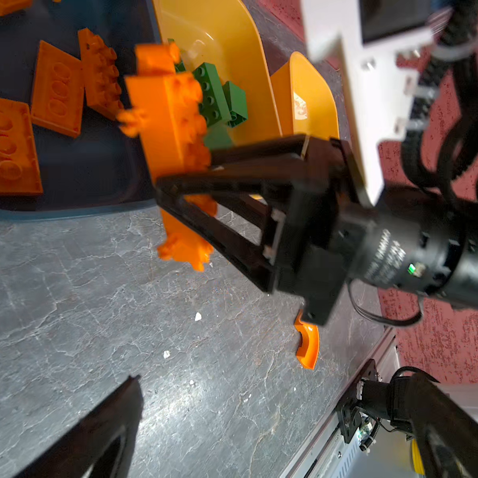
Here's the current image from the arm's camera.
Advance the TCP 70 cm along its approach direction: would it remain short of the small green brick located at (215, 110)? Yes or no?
No.
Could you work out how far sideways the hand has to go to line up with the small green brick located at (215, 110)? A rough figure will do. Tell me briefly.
From here, 7 cm to the left.
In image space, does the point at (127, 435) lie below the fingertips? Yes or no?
Yes.
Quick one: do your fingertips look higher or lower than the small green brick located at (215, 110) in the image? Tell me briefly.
In the image, the fingertips appear lower than the small green brick located at (215, 110).
